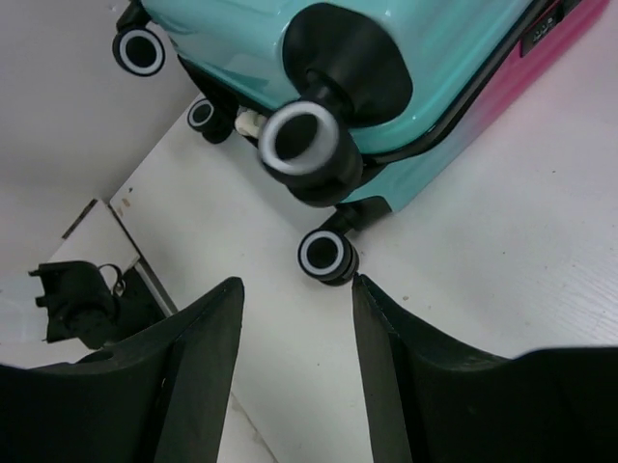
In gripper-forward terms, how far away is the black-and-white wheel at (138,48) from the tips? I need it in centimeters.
16.3 cm

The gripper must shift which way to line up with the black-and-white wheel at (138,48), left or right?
Left

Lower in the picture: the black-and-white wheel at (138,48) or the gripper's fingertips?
The gripper's fingertips

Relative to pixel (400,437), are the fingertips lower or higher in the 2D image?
Higher

